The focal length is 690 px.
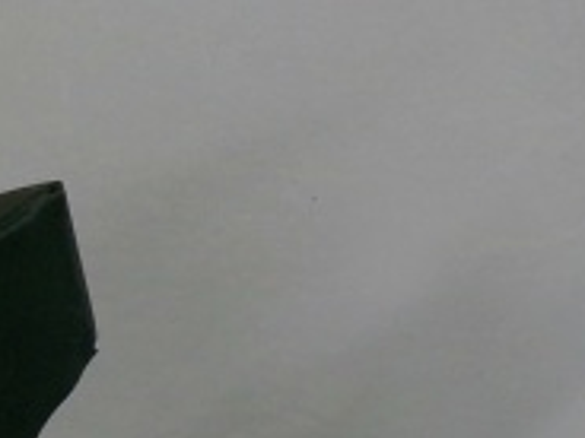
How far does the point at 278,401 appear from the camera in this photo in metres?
0.159

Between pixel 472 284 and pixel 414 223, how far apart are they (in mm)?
23

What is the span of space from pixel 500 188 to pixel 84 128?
0.118 meters

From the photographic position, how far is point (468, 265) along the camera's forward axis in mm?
178

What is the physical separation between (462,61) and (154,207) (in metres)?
0.106

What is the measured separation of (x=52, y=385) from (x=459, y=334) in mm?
108

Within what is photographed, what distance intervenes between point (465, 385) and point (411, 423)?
17 mm

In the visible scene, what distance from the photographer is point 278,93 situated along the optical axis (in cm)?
21.1

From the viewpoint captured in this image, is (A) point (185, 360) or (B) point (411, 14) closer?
(A) point (185, 360)

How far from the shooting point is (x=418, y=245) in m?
0.181

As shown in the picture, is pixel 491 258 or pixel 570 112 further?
pixel 570 112

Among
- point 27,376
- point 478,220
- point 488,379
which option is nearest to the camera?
point 27,376

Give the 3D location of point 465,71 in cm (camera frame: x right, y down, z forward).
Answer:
(5.5, -4.7, 21.6)

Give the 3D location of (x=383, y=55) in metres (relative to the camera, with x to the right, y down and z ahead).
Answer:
(0.029, -0.051, 0.220)

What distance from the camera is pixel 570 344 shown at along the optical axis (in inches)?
6.49

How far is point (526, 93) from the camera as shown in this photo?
0.694 ft

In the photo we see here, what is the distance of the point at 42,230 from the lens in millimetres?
84

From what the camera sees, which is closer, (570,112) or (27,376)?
(27,376)

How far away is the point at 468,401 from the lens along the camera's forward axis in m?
0.158

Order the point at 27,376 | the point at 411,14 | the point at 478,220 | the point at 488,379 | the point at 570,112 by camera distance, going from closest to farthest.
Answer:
the point at 27,376, the point at 488,379, the point at 478,220, the point at 570,112, the point at 411,14

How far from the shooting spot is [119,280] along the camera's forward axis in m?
0.177

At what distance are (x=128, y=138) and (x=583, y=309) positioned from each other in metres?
0.132

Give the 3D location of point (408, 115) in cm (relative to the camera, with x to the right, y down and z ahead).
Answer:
(3.5, -3.1, 20.7)
